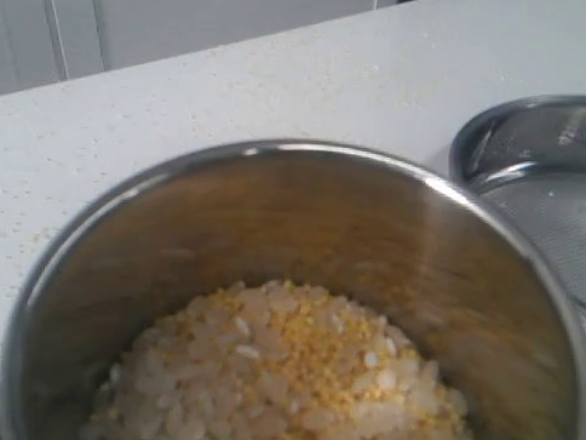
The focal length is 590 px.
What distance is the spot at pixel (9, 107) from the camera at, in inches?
About 15.4 in
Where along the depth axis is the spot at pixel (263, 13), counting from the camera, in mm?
About 968 mm
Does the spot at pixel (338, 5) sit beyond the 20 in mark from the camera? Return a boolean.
True
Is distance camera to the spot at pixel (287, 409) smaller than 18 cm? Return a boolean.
True
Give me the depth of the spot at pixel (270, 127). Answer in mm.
About 390 mm
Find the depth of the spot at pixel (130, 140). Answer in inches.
About 14.6 in
